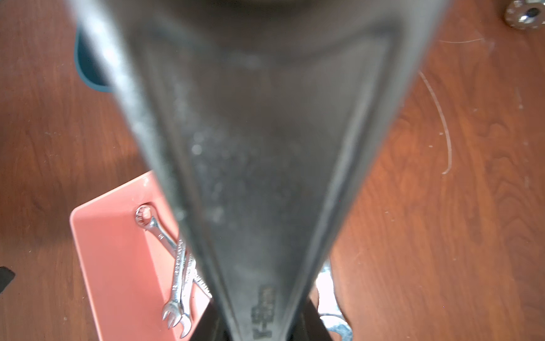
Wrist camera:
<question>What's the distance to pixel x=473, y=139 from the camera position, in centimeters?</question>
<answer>Somewhere near 23.5 centimeters.</answer>
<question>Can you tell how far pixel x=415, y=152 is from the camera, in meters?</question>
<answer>That's 0.242 meters.</answer>
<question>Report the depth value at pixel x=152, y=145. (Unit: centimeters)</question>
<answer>It's about 4.0 centimeters away.</answer>
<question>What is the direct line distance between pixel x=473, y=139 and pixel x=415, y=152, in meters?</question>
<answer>Around 0.058 meters, point to point.</answer>
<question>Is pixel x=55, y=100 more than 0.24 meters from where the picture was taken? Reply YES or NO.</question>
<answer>YES</answer>
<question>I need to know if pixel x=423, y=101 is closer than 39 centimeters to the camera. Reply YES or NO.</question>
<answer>YES</answer>
